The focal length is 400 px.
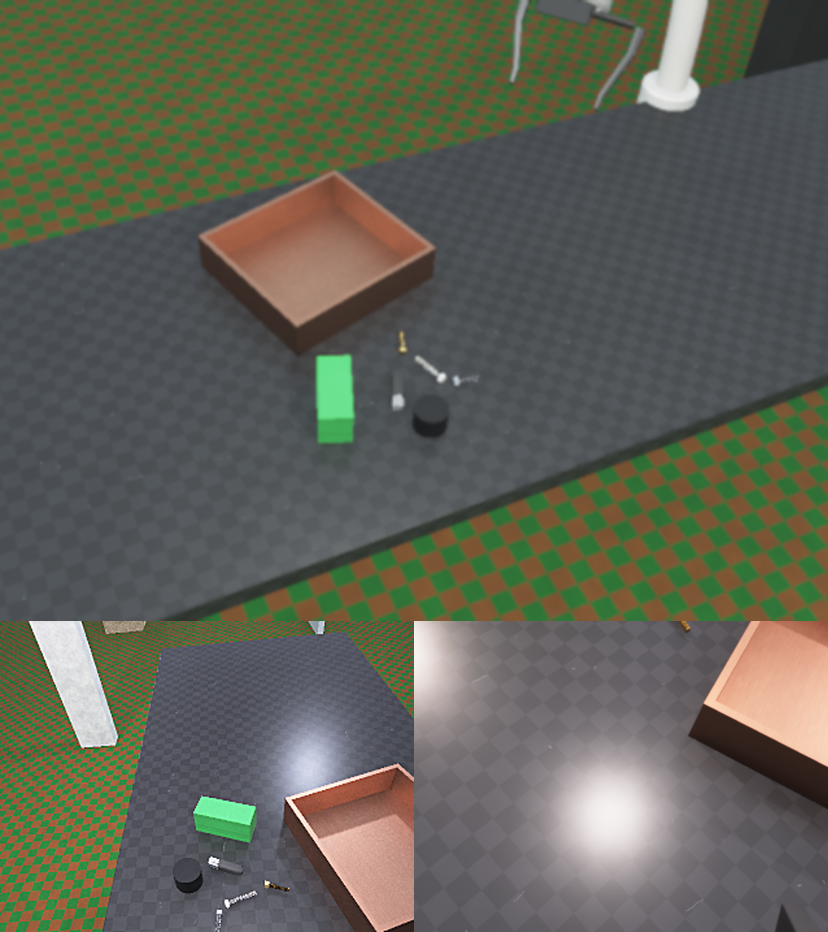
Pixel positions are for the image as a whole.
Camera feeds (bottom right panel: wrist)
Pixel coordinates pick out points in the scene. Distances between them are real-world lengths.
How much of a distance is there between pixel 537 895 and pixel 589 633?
0.245m

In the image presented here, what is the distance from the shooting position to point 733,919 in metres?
0.290

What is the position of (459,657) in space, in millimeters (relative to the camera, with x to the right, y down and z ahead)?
(-147, -108, 359)

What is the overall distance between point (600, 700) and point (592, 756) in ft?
0.185

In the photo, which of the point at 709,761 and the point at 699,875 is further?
the point at 709,761

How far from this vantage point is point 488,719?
337mm

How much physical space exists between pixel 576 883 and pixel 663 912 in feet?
0.219

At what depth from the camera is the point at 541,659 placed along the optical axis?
36.5 centimetres

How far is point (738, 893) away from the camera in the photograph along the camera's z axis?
0.977 ft

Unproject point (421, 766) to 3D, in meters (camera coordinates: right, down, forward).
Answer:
(-0.160, -0.008, 0.316)

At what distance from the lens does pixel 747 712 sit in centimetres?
35.7

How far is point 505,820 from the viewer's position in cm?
30.4

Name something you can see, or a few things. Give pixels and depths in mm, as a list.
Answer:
- bin (793, 699): 367 mm

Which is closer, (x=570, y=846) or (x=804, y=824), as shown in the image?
(x=570, y=846)

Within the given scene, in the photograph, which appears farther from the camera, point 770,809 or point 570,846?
point 770,809

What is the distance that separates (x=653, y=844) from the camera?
0.307 metres

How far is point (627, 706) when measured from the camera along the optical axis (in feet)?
1.159

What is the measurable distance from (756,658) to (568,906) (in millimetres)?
283
